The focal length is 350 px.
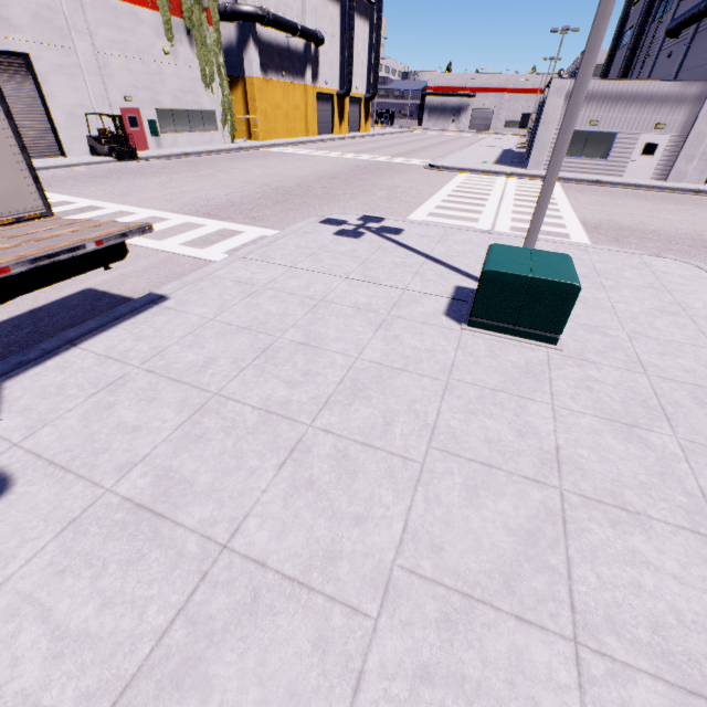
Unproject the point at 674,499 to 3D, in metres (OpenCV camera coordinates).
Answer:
(2.95, 1.34, 3.25)

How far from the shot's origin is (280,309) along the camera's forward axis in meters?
6.01

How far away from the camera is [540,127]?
22594mm

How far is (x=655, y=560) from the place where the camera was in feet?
9.14

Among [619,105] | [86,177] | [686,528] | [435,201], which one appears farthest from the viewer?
[619,105]

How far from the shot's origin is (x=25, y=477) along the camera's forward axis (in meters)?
3.18

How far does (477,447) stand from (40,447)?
4353mm

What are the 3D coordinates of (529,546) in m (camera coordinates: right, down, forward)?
(1.42, 1.55, 2.84)

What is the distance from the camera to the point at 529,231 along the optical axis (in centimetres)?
608

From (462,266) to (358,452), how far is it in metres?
5.89

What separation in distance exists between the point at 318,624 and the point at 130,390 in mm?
3316

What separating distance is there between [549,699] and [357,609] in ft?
4.00

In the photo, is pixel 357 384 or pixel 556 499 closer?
pixel 556 499

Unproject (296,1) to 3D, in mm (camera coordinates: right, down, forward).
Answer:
(-5588, -34556, 34719)

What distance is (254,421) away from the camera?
12.7 ft

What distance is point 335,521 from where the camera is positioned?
296 centimetres

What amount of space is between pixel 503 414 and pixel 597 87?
26.7m

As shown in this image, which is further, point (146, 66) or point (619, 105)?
point (146, 66)

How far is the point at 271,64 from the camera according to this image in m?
33.6

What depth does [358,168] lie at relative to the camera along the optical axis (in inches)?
906

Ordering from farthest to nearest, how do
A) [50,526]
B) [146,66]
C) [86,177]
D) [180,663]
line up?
1. [146,66]
2. [86,177]
3. [50,526]
4. [180,663]

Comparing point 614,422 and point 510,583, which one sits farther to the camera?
point 614,422

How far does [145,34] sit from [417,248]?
85.5 feet
